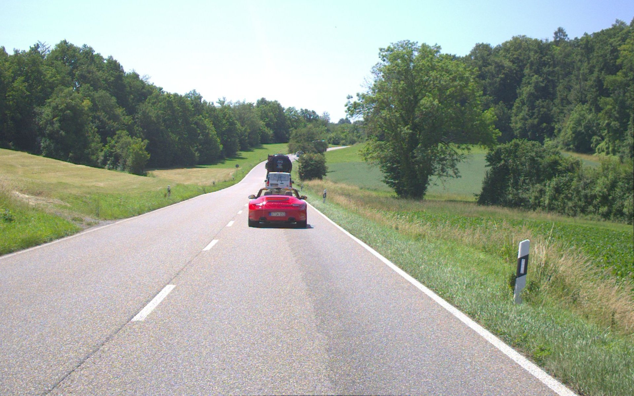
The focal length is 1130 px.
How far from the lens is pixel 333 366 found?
30.4 ft

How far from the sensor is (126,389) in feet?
27.2

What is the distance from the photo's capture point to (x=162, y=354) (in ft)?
32.3

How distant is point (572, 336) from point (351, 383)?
2900 millimetres

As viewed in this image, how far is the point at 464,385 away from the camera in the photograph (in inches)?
338

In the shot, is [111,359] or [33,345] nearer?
[111,359]

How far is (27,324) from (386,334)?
377 centimetres

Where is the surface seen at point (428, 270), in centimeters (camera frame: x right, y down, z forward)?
(184, 123, 1836)

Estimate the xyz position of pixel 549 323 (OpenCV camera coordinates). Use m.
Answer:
(2.41, 1.33, 11.63)

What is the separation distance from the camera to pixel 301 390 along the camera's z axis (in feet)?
27.1

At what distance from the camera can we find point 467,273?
18002 millimetres

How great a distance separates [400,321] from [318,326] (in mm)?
976

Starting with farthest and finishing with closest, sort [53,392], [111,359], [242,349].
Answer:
[242,349]
[111,359]
[53,392]

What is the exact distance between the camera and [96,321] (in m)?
12.1

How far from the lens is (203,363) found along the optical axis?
937 cm

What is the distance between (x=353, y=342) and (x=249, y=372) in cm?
198

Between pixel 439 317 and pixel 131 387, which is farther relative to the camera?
pixel 439 317

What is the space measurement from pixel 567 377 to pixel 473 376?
73cm

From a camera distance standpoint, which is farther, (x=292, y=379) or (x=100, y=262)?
(x=100, y=262)

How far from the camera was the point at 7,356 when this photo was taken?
9672mm

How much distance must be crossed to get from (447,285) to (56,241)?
12576 mm

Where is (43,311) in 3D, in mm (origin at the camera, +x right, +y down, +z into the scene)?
(-3061, 1318, 12751)

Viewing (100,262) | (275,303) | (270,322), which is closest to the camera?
(270,322)
